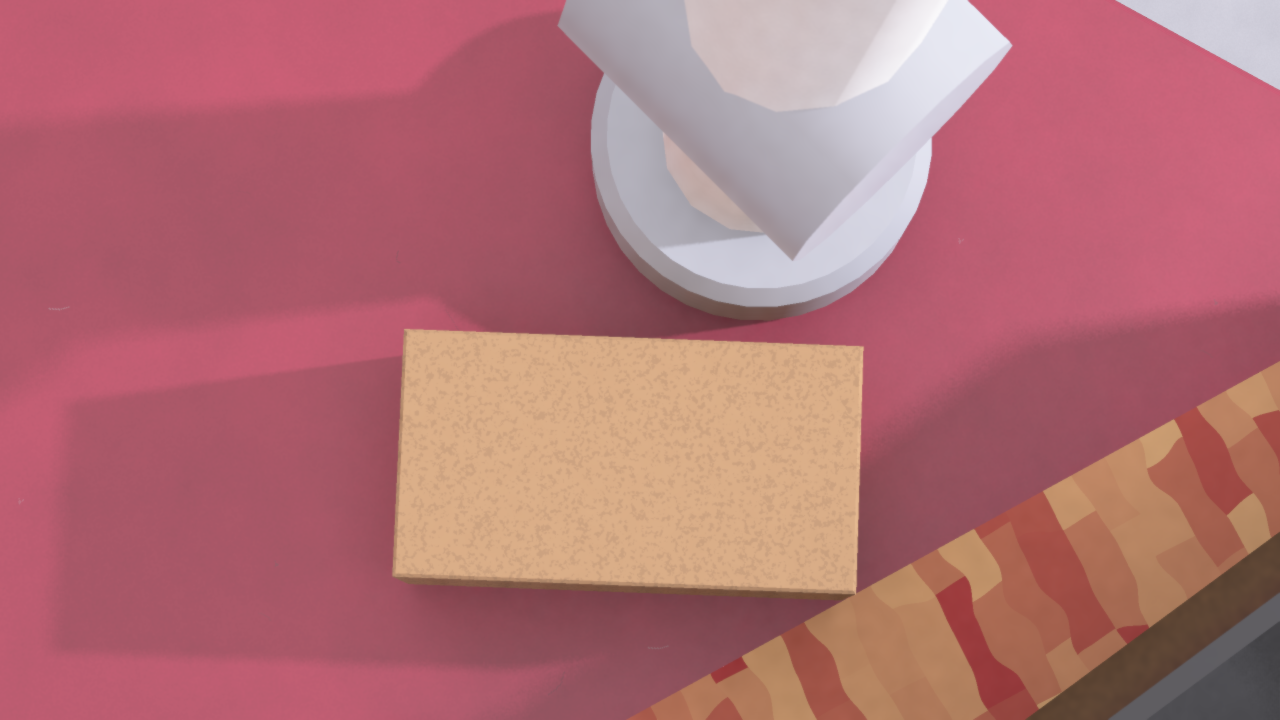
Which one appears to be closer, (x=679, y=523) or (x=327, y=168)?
(x=679, y=523)

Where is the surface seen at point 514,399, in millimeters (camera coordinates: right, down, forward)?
(-30, 9, 697)

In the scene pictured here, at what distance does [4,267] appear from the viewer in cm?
75.2

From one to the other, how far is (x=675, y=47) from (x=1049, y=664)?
0.228 metres

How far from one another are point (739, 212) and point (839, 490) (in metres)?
0.070

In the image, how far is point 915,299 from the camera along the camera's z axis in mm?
752

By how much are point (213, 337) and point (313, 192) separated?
45 mm

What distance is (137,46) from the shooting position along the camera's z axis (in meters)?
0.759

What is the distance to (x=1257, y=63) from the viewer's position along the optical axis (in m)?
1.542

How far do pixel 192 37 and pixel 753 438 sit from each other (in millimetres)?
186

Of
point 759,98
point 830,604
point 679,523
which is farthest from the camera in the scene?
point 830,604

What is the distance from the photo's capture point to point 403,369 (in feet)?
2.292

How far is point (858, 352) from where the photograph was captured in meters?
0.699

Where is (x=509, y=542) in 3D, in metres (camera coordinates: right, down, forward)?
(-0.031, 0.043, 0.694)

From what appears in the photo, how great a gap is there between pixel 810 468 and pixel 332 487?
5.08 inches

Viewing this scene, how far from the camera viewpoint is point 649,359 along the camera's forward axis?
69.9 cm

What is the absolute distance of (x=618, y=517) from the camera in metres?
0.694

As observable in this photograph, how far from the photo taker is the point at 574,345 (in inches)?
27.52

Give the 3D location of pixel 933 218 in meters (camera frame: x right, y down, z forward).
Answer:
(0.075, -0.036, 0.754)

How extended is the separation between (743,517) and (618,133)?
10.1 centimetres

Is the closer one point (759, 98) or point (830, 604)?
point (759, 98)

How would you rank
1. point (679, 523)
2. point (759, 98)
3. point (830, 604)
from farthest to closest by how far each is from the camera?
point (830, 604), point (679, 523), point (759, 98)

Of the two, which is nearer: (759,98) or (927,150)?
(759,98)
